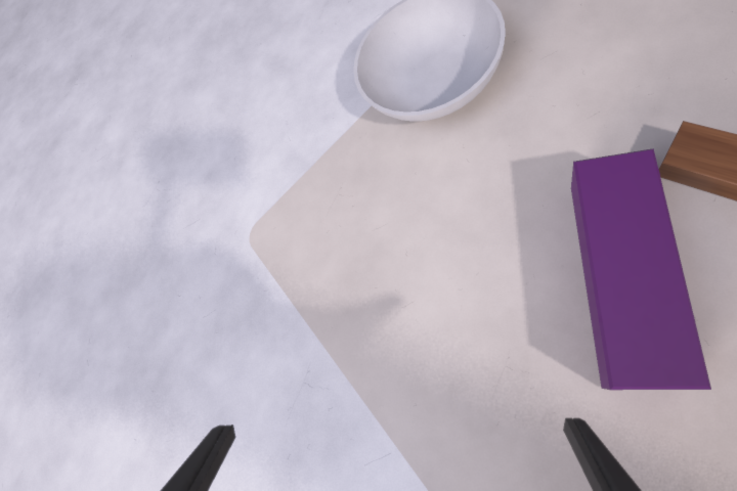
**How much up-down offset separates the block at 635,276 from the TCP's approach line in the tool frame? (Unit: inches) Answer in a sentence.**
Measured in the wrist cam image, the block at 635,276's vertical distance from the end effector's aim line is 0.8in up.

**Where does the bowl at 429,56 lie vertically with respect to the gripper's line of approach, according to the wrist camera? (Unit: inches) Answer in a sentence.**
The gripper's vertical error to the bowl at 429,56, expressed in its own frame, is 5.3in up.

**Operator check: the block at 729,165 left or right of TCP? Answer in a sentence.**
The lateral correction needed for the block at 729,165 is to the right.

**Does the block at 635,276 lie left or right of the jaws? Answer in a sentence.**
In the photo, the block at 635,276 is found to the right of the gripper.

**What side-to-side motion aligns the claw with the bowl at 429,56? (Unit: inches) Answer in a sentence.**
The lateral move that lines the hand up with the bowl at 429,56 is 0.9in to the right.

